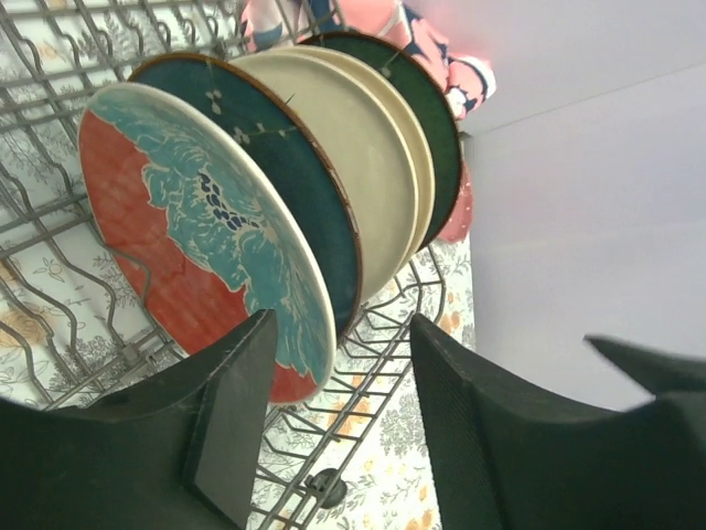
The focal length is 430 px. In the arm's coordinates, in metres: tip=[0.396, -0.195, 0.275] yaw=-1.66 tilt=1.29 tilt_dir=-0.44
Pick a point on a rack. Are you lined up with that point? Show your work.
Rack: pixel (79, 341)
Spot straight below the gripper: (74, 348)
Error right in the picture ≈ 0.005 m
Error up in the picture ≈ 0.005 m
Picture right, in the arm's axes = (cos(yaw), sin(yaw)) = (cos(-1.66), sin(-1.66)) = (-0.089, -0.996)
Picture up, in the arm's axes = (-sin(yaw), cos(yaw)) = (0.996, -0.089)
Move = error right × picture right + error up × picture up = 0.005 × (-0.089, -0.996) + 0.005 × (0.996, -0.089) = (0.005, -0.005) m
New position = tip + move = (0.396, -0.195) + (0.005, -0.005) = (0.401, -0.200) m
Distance to move = √(0.005² + (-0.005)²) = 0.007 m
Lined up (within 0.02 m)? 0.007 < 0.02, so yes
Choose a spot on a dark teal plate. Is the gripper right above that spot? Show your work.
Dark teal plate: pixel (238, 104)
Spot straight below the gripper: (74, 348)
Error right in the picture ≈ 0.008 m
Error up in the picture ≈ 0.127 m
Picture right, in the arm's axes = (cos(yaw), sin(yaw)) = (cos(-1.66), sin(-1.66)) = (-0.089, -0.996)
Picture up, in the arm's axes = (-sin(yaw), cos(yaw)) = (0.996, -0.089)
Move = error right × picture right + error up × picture up = 0.008 × (-0.089, -0.996) + 0.127 × (0.996, -0.089) = (0.126, -0.019) m
New position = tip + move = (0.396, -0.195) + (0.126, -0.019) = (0.522, -0.214) m
Distance to move = √(0.126² + (-0.019)²) = 0.127 m
Lined up (within 0.02 m)? 0.127 ≥ 0.02, so no
